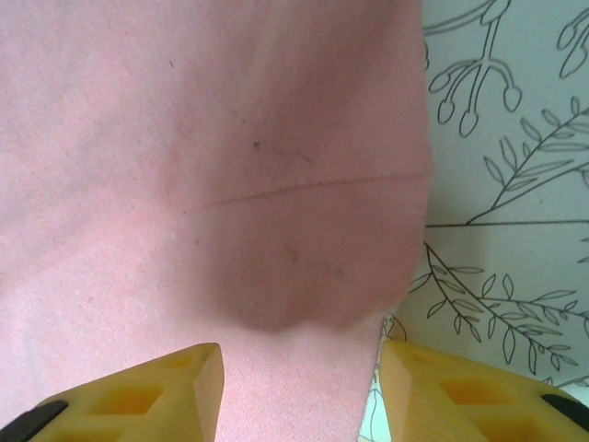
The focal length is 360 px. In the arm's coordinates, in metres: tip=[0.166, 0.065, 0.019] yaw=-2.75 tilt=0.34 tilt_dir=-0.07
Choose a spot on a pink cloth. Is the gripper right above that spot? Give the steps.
Pink cloth: pixel (215, 163)
Going straight down, the gripper lands at: (312, 333)
Error right in the image ~ -0.027 m
Error up in the image ~ 0.048 m
Image right, in the arm's axes = (cos(yaw), sin(yaw)) = (cos(-2.75), sin(-2.75)) = (-0.924, -0.382)
Image up, in the arm's axes = (-sin(yaw), cos(yaw)) = (0.382, -0.924)
Move = error right * image right + error up * image up = -0.027 * (-0.924, -0.382) + 0.048 * (0.382, -0.924) = (0.043, -0.034) m
Target = tip + move = (0.166, 0.065) + (0.043, -0.034) = (0.209, 0.031) m
Length of the move = sqrt(0.043**2 + (-0.034)**2) = 0.055 m
Lined up (within 0.02 m)? 0.055 >= 0.02, so no
